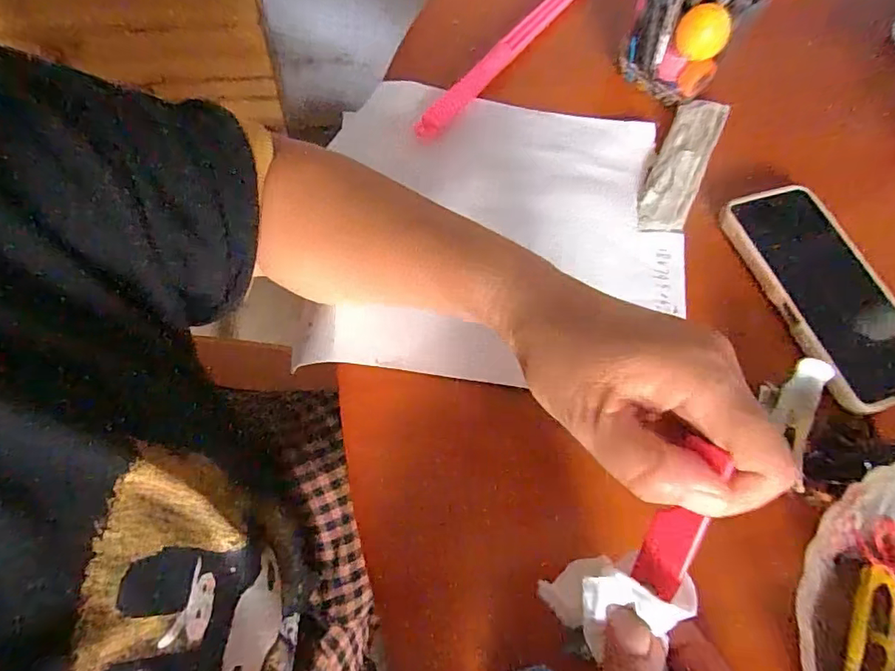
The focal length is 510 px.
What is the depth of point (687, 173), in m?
0.402
